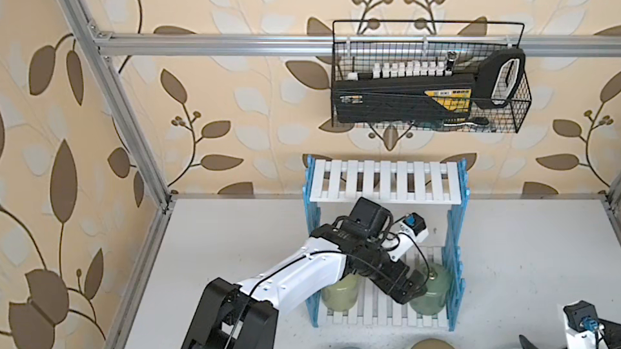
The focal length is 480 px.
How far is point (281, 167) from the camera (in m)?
1.196
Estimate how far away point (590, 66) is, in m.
0.981
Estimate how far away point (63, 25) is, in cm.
88.8
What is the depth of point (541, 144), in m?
1.134
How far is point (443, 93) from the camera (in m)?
0.825
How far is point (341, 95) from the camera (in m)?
0.832
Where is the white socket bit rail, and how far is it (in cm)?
(381, 71), 84.5 cm
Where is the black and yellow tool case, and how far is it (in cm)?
(497, 84), 88.4 cm
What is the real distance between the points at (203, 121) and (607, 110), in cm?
91.8
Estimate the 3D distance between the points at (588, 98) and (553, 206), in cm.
28.5
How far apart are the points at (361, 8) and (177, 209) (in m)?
0.682
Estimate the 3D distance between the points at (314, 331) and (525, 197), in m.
0.674
